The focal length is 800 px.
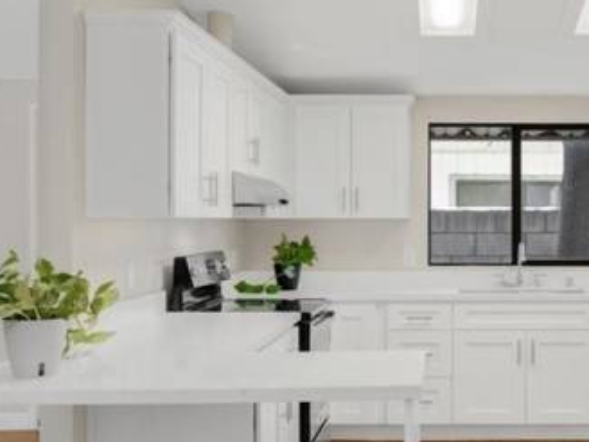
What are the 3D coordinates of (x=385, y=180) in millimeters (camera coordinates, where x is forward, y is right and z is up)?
(5622, 650, 285)

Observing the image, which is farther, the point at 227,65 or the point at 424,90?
the point at 424,90

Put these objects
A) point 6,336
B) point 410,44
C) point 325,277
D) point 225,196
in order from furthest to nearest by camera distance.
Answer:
point 325,277 → point 410,44 → point 225,196 → point 6,336

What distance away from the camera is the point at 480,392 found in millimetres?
5092

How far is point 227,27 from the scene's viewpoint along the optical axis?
4.71 metres

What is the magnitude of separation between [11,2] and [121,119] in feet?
6.99

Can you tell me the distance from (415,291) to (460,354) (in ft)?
1.87

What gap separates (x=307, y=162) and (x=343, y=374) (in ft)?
11.0

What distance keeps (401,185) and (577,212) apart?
1354 millimetres

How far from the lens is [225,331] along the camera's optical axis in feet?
11.8

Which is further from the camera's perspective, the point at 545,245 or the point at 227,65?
the point at 545,245

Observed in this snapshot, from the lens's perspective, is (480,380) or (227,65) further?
(480,380)

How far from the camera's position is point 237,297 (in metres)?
5.00

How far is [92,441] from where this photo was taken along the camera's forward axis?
3.37 m

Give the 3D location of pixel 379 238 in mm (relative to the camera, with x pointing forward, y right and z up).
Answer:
(5907, 643, -127)

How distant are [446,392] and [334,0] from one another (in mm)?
2547

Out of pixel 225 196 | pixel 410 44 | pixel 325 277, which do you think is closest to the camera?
pixel 225 196

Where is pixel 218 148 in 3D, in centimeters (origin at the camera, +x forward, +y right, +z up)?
(406, -35, 36)

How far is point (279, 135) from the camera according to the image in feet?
17.5

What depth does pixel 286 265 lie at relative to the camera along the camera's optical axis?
5651mm

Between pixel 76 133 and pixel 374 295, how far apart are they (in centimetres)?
245

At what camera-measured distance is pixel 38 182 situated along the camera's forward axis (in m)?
3.37

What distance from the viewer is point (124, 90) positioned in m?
3.45
